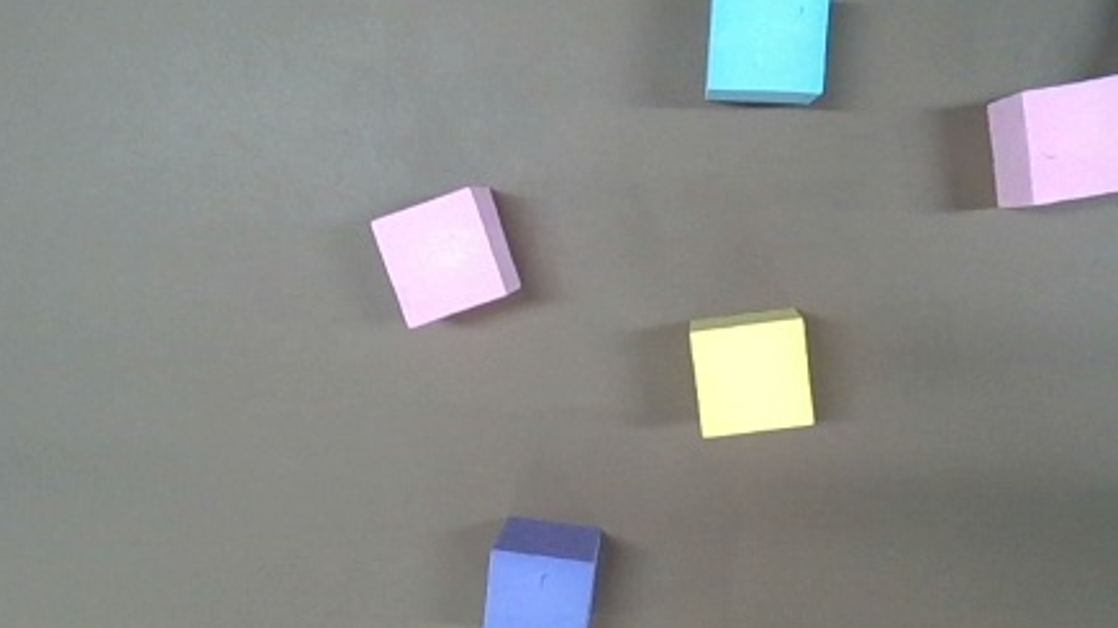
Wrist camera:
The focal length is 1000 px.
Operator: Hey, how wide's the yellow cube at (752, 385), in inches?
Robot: roughly 2.4 inches
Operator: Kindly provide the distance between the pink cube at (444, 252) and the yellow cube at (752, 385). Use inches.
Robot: roughly 7.3 inches
